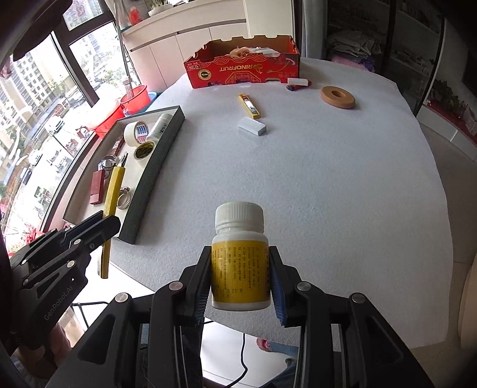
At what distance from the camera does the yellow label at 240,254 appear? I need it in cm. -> 9.3 cm.
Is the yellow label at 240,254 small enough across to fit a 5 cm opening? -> Yep.
